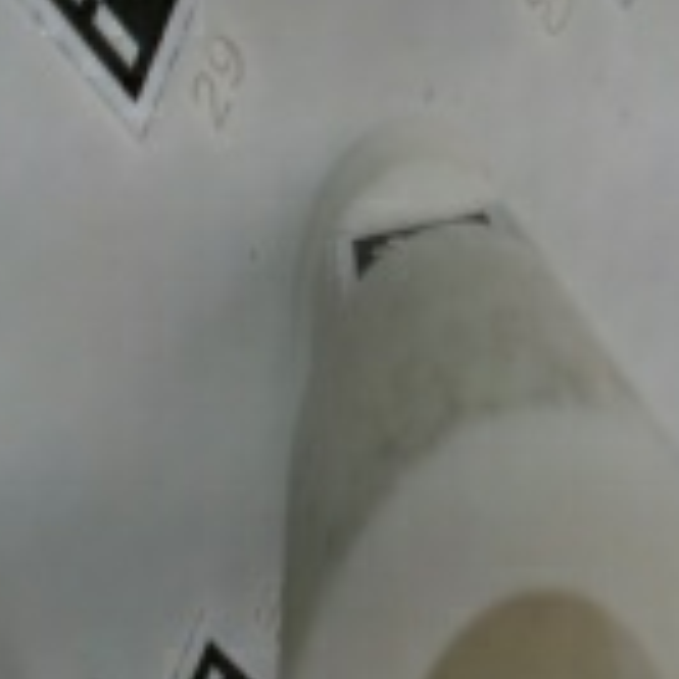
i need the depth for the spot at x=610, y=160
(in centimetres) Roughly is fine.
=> About 15 centimetres.
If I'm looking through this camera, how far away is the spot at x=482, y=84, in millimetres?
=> About 152 millimetres.
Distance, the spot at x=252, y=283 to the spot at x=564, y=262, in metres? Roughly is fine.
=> About 0.06 metres.
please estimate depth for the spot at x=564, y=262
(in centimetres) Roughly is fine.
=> About 16 centimetres.
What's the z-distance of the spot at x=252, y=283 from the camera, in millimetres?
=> About 156 millimetres.
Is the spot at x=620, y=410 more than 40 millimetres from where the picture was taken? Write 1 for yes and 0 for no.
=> 1
